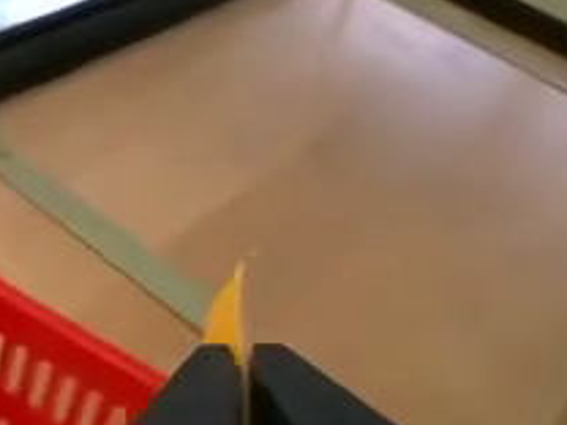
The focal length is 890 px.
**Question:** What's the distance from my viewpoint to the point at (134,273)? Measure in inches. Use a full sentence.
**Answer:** In camera coordinates, the point at (134,273) has a depth of 11.8 inches.

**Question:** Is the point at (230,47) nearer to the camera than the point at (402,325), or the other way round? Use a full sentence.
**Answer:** Checking the point at (402,325) against the point at (230,47), the one with less depth is the point at (402,325).

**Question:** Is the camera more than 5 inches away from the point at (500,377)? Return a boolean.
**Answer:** true

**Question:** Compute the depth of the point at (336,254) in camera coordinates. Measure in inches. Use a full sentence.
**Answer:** Measured from the camera, the point at (336,254) is 13.5 inches away.

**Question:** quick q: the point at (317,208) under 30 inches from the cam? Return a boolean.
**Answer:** true

